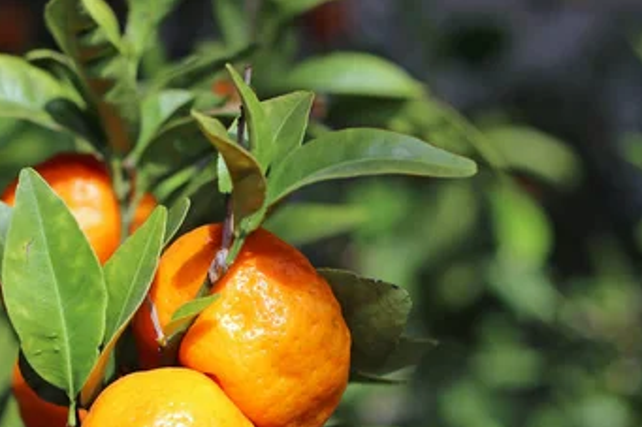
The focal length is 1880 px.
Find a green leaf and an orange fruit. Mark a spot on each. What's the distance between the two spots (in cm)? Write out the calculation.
Green leaf: at (53, 286), depth ≈ 37.6 cm
Orange fruit: at (256, 332), depth ≈ 36.0 cm
Gap in the image plane ≈ 4.2 cm
Depth gap = 37.6 - 36.0 = 1.6 cm
Straight-line distance = √(gap in the image plane² + depth gap²) = √(4.2² + 1.6²) = 4.5 cm
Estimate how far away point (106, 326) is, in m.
0.38
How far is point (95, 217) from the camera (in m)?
0.42
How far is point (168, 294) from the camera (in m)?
0.37
